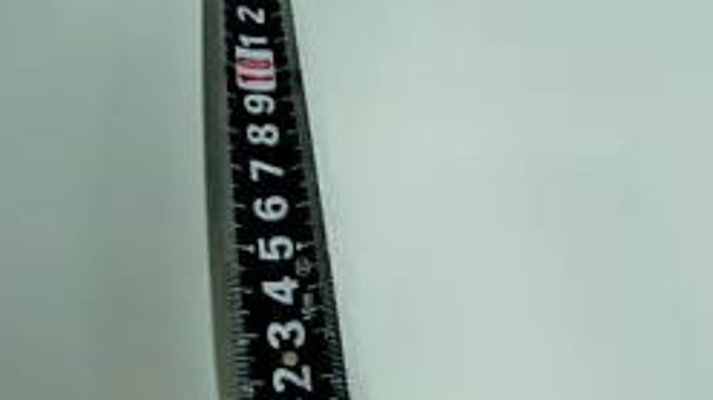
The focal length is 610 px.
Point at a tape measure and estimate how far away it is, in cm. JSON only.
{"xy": [291, 395], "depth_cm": 11.3}
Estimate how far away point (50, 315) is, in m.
0.14
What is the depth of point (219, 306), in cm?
14.2
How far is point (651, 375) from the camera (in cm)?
13.3
